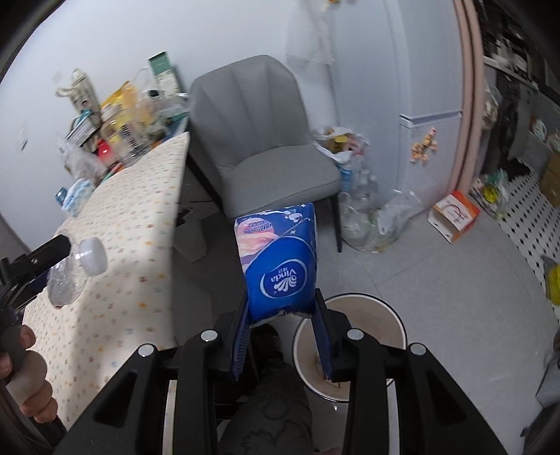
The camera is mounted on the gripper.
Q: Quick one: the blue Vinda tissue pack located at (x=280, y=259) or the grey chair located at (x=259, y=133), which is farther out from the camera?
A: the grey chair
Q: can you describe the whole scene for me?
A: it's an indoor room with a grey chair beside a speckled table that has a pile of assorted items at its far end. black gripper fingers hold a packet above a round whitish container on the grey floor, and there are plastic bags and a small box further back. part of a hand and some dark equipment show at the left edge.
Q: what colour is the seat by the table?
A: it's grey.
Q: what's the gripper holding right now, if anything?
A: it's holding a blue and white soft packet between its black fingers.
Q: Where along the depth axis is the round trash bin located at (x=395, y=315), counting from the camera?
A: roughly 15.4 in
